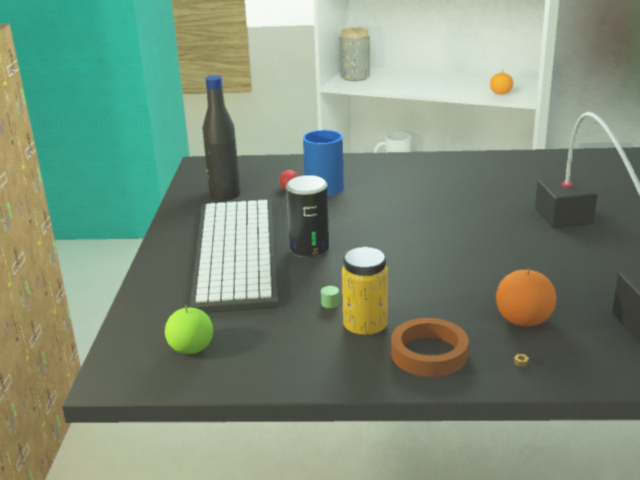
What's the distance to the keyboard at (235, 258) from the camera position in cm?
Around 134 centimeters.
Which lies at the greater depth: the spot at (518, 161) or the spot at (199, 330)?
The spot at (518, 161) sits farther back.
Not the pixel distance, the real one: how far is the cylinder at (330, 297) from the can at (308, 216) in cm?
Straight line: 17 centimeters.
Which one's further back, the cylinder at (330, 297) or the spot at (424, 425)?
I'd go with the spot at (424, 425).
Given the spot at (215, 432) and the spot at (317, 195), return the one closer to the camera.
I'd say the spot at (317, 195).
Who's closer to the camera, the spot at (347, 350) or the can at (308, 216)?
It looks like the spot at (347, 350) is nearer.
does the camera sit more than 80 centimeters from the spot at (354, 196)
Yes.
I'd like to know the distance between the keyboard at (235, 258) and the spot at (354, 196). Use cm.
About 33 centimeters.
